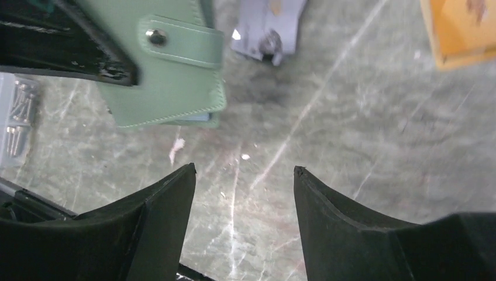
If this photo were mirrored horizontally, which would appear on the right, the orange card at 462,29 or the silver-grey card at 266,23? The silver-grey card
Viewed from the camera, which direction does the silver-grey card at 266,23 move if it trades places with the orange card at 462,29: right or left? Right
